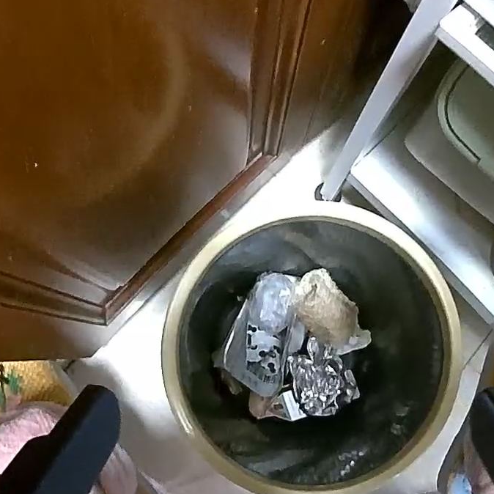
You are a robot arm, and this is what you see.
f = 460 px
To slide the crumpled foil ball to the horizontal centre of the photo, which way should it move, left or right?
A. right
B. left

B. left

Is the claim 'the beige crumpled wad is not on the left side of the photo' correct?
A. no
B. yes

B. yes

